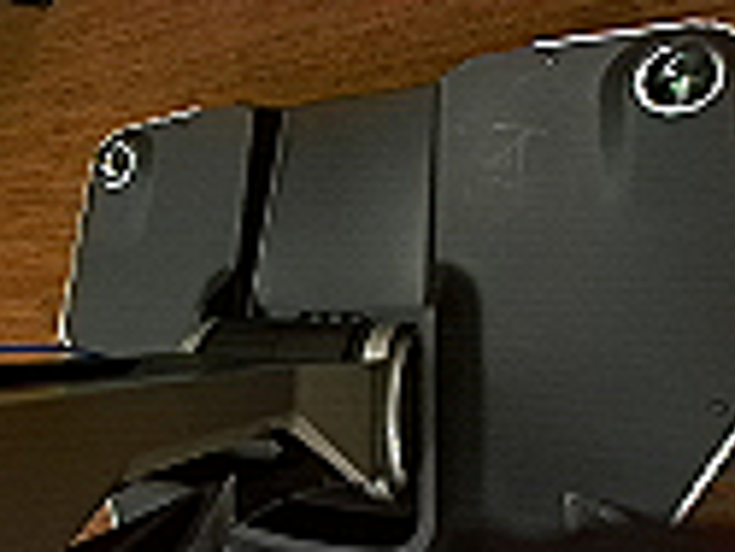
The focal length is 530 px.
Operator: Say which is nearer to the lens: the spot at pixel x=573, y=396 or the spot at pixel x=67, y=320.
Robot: spot at pixel x=573, y=396
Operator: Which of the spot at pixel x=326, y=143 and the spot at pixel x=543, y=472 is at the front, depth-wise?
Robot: spot at pixel x=543, y=472
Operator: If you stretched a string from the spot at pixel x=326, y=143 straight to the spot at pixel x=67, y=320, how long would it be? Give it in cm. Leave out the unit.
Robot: 34.9
